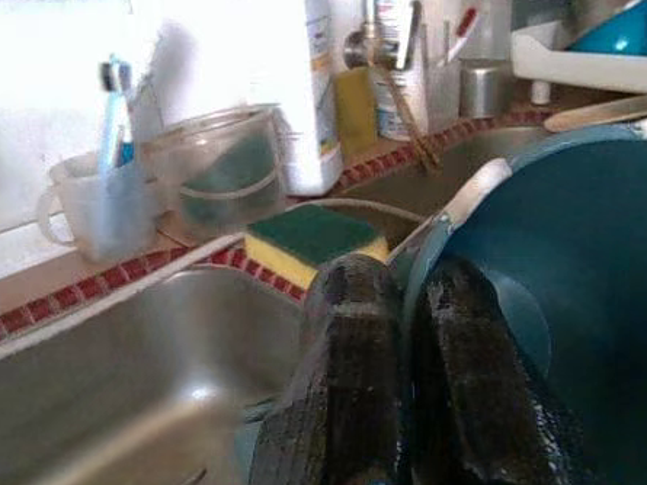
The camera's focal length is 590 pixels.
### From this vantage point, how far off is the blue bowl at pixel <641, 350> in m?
0.111 m

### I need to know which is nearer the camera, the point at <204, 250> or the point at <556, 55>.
The point at <204, 250>

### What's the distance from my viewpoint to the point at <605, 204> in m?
0.096 m

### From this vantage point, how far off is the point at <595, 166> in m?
0.084 m

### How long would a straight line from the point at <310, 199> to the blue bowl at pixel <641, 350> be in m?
0.482 m

